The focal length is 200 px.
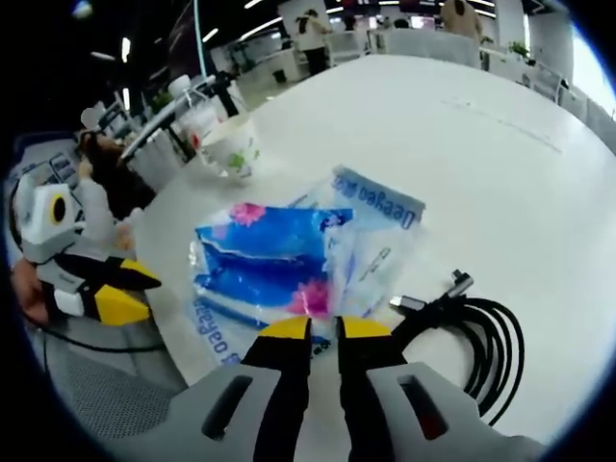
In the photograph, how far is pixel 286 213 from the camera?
0.177 metres

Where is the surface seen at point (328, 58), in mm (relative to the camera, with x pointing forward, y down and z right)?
(2279, -2483, 160)

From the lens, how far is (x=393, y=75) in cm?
43.8

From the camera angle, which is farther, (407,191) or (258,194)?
(258,194)

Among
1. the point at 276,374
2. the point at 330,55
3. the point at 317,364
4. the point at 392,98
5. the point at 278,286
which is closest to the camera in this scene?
the point at 276,374

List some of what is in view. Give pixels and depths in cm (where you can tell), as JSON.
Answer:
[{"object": "cable", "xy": [476, 342]}, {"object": "blue pack", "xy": [269, 265], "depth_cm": 15.5}]

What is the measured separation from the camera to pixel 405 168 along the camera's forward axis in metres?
0.206

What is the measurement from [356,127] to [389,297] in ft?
0.823

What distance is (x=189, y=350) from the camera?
0.142 meters

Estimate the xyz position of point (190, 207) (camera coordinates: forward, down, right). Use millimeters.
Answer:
(279, -29, -203)

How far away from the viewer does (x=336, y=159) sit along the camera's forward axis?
24.5 centimetres

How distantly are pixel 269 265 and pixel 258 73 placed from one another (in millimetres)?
4745

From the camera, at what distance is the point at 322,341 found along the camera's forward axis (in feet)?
0.395

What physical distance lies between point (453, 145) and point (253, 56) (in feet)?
15.579

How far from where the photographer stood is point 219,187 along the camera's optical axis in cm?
28.3

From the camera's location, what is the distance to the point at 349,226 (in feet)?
0.547

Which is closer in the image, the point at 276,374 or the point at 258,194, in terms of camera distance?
the point at 276,374

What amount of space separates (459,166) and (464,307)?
0.165 metres
